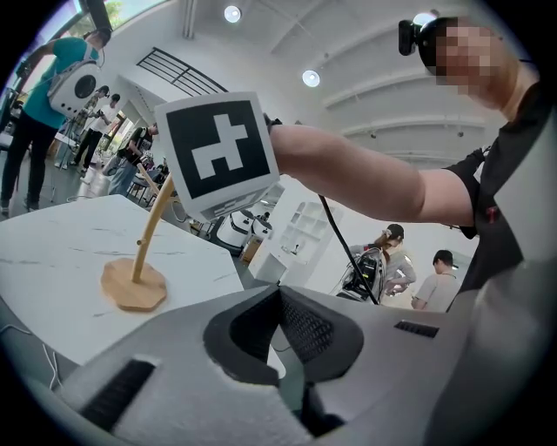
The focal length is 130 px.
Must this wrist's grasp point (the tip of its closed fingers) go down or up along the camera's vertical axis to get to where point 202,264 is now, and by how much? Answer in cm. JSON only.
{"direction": "down", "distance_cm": 11.7}

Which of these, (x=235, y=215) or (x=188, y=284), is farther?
(x=235, y=215)

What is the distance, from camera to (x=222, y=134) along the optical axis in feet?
0.272

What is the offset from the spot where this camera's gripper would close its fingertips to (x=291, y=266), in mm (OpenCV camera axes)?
(203, 664, 1888)

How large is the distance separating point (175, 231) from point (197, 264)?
26.6 centimetres

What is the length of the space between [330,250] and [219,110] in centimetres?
225.8

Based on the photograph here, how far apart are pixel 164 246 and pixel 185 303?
0.261 meters

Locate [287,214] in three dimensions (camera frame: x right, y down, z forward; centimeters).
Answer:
(22.5, -14.8, 325.7)

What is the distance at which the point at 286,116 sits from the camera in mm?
3613

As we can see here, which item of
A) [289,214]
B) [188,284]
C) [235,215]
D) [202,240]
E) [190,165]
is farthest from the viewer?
[289,214]

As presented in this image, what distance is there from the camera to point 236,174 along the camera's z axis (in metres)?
0.095

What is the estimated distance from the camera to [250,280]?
2.223m

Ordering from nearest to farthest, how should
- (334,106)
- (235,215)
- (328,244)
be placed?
(328,244), (235,215), (334,106)

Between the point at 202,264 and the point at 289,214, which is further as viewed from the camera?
the point at 289,214

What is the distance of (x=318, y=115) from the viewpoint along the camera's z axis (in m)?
3.915

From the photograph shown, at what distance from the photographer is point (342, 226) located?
213.0cm

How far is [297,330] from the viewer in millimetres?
60

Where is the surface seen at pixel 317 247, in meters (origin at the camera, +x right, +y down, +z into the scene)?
(0.649, 0.458, 2.135)

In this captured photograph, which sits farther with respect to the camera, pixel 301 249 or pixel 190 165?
pixel 301 249

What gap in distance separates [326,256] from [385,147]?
4.971 metres

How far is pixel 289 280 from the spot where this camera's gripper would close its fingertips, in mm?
2131

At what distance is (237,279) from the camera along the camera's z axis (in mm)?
504

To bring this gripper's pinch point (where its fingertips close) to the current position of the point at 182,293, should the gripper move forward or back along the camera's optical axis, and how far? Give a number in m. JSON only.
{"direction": "forward", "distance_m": 0.156}

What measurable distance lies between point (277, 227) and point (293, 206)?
2.271 feet

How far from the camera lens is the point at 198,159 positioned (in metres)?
0.079

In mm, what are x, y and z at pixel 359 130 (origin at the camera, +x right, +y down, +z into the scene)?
(2951, -3325, 3819)

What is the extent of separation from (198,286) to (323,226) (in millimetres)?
2196
